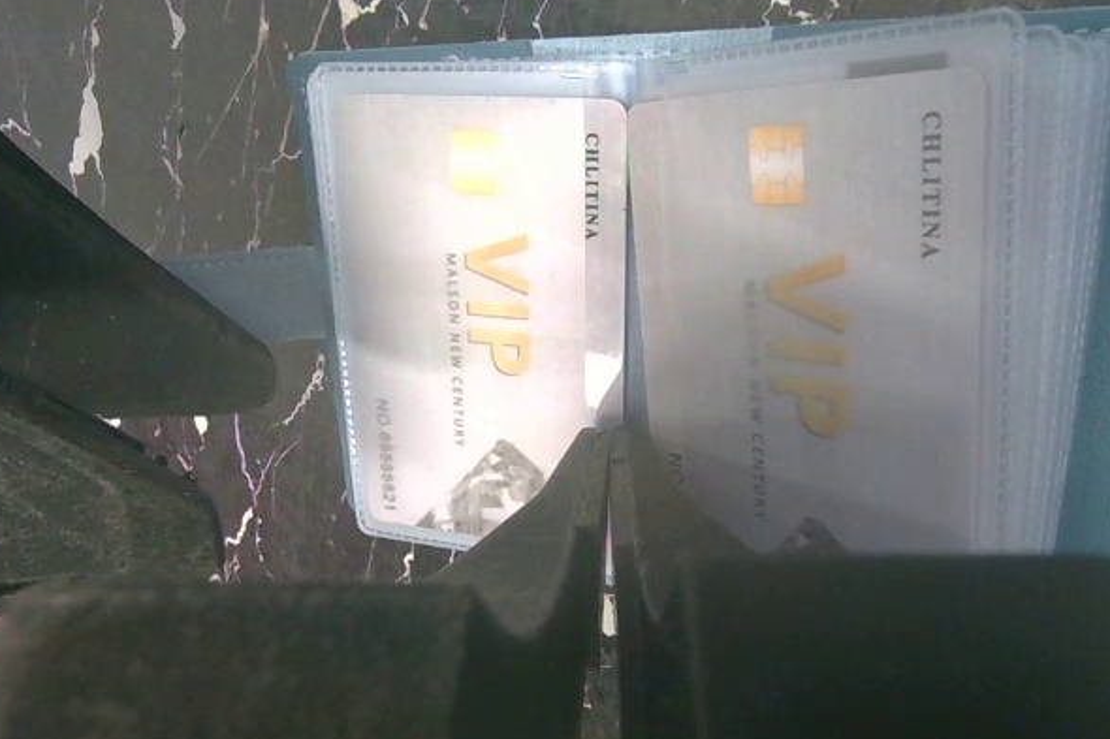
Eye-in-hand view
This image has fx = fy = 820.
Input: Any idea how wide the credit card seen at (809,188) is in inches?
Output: Just about 2.1 in.
